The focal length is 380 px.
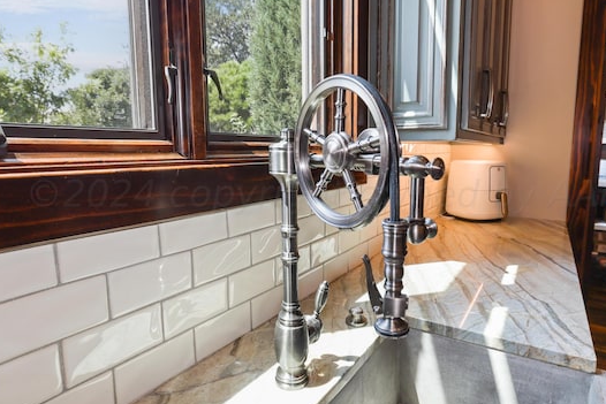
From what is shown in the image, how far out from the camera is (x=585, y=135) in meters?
1.85

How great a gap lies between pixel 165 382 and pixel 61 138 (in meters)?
0.40

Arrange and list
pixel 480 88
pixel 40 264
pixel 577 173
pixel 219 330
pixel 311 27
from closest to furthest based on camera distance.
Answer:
pixel 40 264
pixel 219 330
pixel 311 27
pixel 480 88
pixel 577 173

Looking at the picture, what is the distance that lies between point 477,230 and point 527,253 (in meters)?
0.37

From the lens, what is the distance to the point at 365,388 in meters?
0.73

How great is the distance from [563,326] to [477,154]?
1.54 meters

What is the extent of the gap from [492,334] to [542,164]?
1.66 metres

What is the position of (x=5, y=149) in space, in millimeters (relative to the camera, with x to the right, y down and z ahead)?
(-354, -64, 470)

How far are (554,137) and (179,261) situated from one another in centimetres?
211

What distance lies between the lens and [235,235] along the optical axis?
0.72 m

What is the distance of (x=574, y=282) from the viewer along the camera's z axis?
1.00m

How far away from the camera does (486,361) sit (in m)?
0.75

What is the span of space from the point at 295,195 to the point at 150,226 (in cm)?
22

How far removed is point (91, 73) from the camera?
0.58 meters

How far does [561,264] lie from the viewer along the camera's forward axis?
1180 millimetres

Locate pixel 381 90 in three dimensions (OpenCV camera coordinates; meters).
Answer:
(0.25, -0.35, 1.16)

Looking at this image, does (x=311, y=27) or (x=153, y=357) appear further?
(x=311, y=27)

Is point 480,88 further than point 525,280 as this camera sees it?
Yes

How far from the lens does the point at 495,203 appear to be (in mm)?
1802

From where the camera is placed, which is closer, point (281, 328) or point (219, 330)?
point (281, 328)

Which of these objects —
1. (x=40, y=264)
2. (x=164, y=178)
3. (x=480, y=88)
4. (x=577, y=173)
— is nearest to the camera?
(x=40, y=264)

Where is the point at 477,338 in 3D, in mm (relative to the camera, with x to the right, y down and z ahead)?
(355, 278, 745)

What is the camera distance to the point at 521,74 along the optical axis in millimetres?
1989
